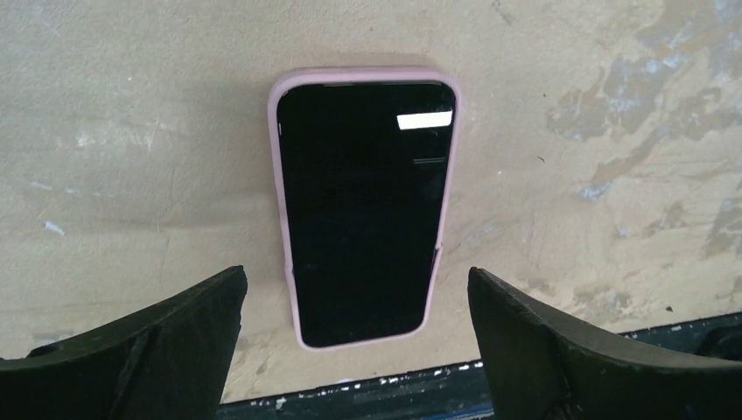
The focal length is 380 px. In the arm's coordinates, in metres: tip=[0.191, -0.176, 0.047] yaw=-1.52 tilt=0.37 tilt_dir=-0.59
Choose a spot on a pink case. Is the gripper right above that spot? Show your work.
Pink case: at (333, 74)
Spot straight below the gripper: (344, 232)
Error right in the image ≈ -0.001 m
Error up in the image ≈ 0.069 m
Image right, in the arm's axes = (cos(yaw), sin(yaw)) = (cos(-1.52), sin(-1.52)) = (0.051, -0.999)
Image up, in the arm's axes = (-sin(yaw), cos(yaw)) = (0.999, 0.051)
Move = error right × image right + error up × image up = -0.001 × (0.051, -0.999) + 0.069 × (0.999, 0.051) = (0.069, 0.005) m
New position = tip + move = (0.191, -0.176) + (0.069, 0.005) = (0.260, -0.171) m
Distance to move = √(0.069² + 0.005²) = 0.069 m
Lined up (within 0.02 m)? 0.069 ≥ 0.02, so no
